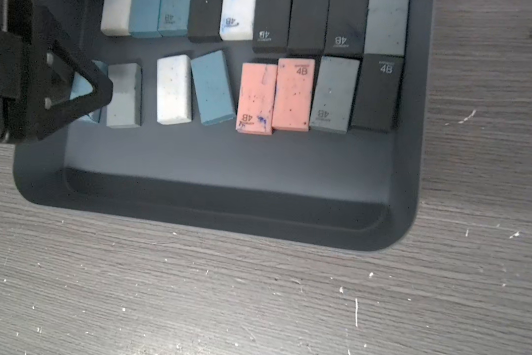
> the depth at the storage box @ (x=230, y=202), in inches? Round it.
10 inches
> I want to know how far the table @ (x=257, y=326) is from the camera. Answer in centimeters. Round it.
23 centimeters
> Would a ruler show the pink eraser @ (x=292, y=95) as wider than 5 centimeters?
no
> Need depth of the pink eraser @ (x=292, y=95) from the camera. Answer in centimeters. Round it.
23 centimeters
